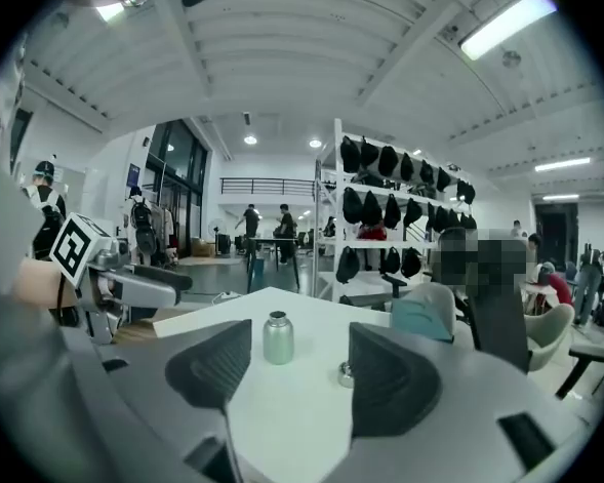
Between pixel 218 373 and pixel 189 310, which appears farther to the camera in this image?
pixel 189 310

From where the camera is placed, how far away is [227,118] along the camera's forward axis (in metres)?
3.908

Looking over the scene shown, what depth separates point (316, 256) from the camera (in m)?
1.642

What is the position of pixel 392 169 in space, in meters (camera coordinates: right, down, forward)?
(0.738, -0.590, 1.101)

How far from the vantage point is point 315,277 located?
164.5 cm

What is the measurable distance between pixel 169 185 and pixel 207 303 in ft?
13.158

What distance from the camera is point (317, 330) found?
1.479 ft

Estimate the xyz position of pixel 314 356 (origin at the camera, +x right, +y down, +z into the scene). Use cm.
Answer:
(3.2, 29.1, 33.5)

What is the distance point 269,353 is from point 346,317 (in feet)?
1.110

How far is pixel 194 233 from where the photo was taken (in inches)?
186.16

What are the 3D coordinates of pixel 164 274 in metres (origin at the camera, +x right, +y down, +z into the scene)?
(-0.234, 0.055, 0.206)

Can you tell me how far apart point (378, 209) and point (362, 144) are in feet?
1.765

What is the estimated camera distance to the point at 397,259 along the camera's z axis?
110.2cm

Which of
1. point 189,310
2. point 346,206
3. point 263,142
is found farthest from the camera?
point 263,142

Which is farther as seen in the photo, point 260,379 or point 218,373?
point 260,379

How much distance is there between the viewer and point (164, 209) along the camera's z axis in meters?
2.572

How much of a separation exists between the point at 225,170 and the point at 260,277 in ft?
16.086

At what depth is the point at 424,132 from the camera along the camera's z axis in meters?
1.933

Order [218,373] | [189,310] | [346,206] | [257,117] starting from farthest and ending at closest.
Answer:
[257,117] > [189,310] > [346,206] > [218,373]

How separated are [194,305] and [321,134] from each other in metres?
5.997

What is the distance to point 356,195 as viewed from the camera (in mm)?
1034

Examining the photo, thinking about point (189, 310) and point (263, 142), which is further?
point (263, 142)

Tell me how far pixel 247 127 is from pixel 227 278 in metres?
5.007
